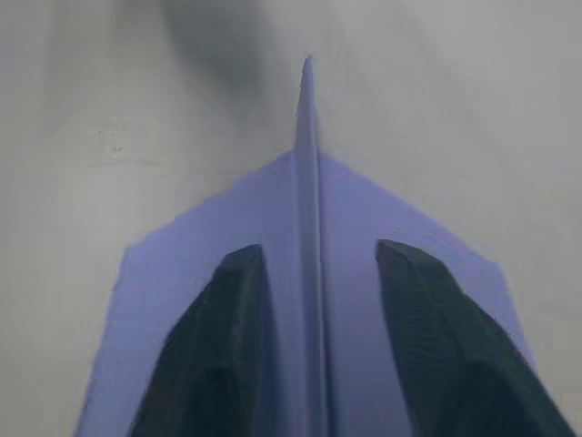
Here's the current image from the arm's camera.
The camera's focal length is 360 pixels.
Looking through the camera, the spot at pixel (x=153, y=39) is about one hundred fifty-seven millimetres away.
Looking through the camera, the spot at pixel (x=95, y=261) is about one hundred six millimetres away.
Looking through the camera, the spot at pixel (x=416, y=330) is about seventy millimetres away.
